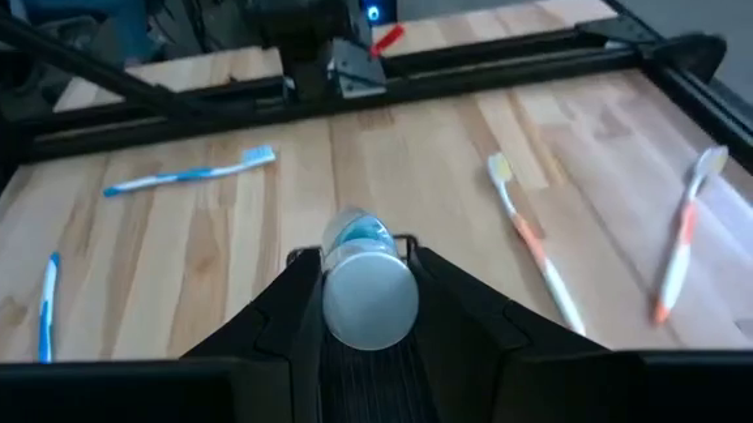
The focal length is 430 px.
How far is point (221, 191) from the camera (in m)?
0.426
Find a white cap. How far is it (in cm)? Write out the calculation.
Location: (371, 295)
Edges: (370, 252), (370, 350)
Apparent size = 350 - 252 = 98 px
Physical size ≈ 2.1 cm
Depth = focal length × physical size / apparent size = 430 × 2.1 / 98 = 9.2 cm
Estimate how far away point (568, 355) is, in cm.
5.5
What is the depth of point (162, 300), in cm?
35.0
